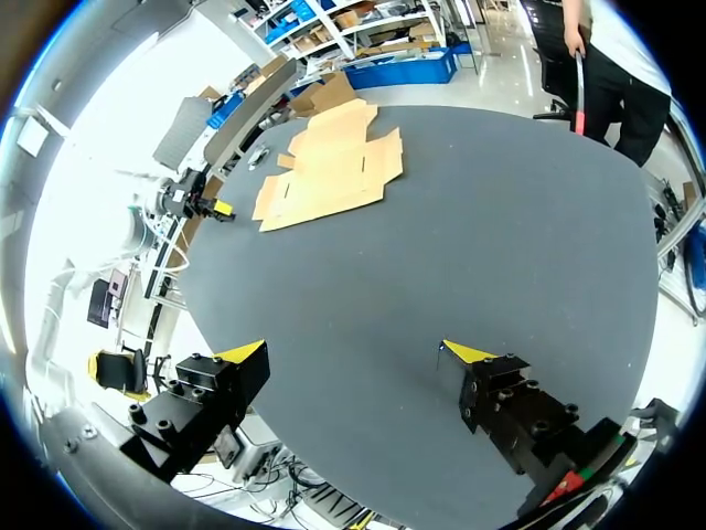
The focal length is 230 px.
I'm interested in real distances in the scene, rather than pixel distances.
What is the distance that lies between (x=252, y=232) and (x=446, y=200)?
0.42 meters

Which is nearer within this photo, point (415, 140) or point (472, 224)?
point (472, 224)

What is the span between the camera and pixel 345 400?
27.0cm

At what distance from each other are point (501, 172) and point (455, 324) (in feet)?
0.77

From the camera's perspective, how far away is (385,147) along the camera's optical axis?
40.9 centimetres

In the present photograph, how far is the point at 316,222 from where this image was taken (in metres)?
0.42

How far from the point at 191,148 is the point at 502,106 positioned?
307.1 cm

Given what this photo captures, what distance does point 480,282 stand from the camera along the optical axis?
250 mm

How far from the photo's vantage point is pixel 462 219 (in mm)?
289

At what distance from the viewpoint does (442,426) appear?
0.675ft

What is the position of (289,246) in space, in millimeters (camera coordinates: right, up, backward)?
(-123, 35, -425)

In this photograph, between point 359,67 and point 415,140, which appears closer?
point 415,140

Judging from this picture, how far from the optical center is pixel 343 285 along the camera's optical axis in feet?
1.11

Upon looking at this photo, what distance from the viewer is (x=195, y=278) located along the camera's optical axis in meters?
0.59

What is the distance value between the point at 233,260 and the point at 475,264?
50.6 cm

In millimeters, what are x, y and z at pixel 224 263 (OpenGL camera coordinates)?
(-332, 5, -526)

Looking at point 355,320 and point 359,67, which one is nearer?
point 355,320

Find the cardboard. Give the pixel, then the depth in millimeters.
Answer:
(332, 166), 458 millimeters
